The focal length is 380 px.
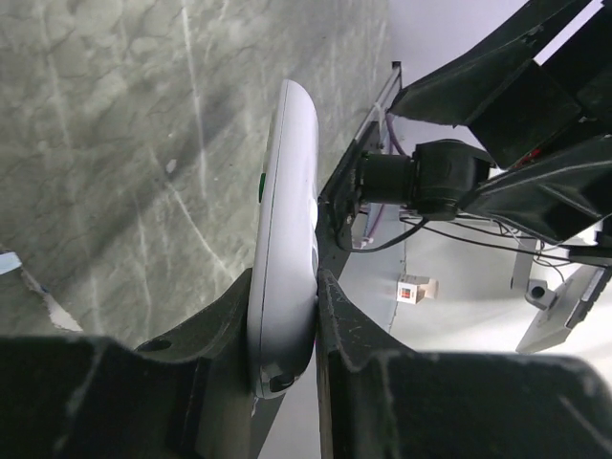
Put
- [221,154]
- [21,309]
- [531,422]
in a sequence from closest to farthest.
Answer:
[531,422], [21,309], [221,154]

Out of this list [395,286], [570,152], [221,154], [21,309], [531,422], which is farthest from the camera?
[395,286]

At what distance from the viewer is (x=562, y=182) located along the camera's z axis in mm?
163

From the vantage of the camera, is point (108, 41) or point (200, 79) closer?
point (108, 41)

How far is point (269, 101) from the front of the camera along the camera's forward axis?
0.908 feet

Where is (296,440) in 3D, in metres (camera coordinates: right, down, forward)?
(-0.008, 0.222, 0.396)

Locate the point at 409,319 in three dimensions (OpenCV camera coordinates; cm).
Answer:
(34.2, 28.7, 121.9)

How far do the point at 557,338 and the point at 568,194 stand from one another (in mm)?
558

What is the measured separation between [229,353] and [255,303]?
21mm

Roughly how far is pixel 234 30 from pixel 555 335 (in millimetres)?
658

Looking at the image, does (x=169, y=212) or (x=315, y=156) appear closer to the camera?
(x=315, y=156)

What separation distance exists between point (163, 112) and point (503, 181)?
0.162 metres

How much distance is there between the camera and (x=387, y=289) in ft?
2.627

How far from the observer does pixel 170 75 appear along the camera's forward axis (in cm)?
18.8

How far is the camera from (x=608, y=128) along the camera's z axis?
7.33 inches

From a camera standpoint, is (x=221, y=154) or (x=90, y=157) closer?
(x=90, y=157)

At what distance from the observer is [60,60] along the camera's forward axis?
0.139m

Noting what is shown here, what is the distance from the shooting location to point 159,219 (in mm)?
193

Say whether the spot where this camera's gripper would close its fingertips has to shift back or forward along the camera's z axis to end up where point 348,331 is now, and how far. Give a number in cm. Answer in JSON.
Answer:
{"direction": "back", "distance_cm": 6.4}

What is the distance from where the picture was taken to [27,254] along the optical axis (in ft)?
0.446

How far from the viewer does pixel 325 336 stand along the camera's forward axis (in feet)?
0.278

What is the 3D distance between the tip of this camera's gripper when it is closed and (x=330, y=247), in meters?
0.276

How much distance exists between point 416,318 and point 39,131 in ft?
3.962

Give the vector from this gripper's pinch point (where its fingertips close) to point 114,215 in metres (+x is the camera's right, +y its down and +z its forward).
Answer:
(-0.080, -0.025, 0.019)

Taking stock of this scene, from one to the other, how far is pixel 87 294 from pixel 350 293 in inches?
16.18

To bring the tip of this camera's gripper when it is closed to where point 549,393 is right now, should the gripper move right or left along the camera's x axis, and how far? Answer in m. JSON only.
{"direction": "right", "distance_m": 0.027}

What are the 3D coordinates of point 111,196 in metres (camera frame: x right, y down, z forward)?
(-0.086, -0.016, 0.166)
